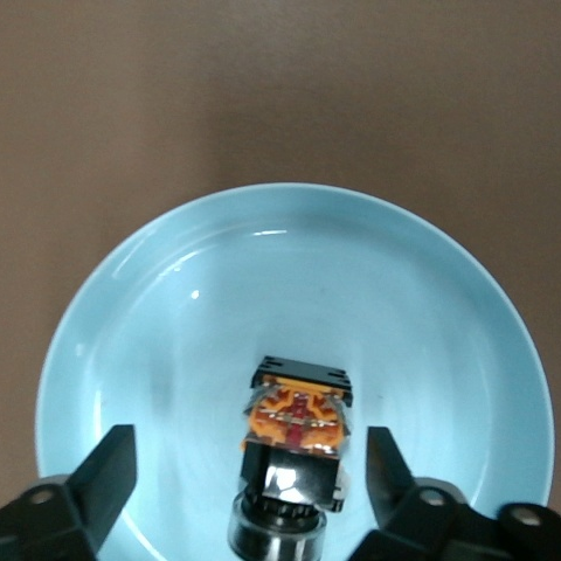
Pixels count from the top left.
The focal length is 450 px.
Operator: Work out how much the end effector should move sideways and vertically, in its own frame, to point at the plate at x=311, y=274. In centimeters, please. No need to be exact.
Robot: 2 right and 7 up
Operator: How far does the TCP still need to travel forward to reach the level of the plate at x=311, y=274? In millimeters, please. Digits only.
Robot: 14
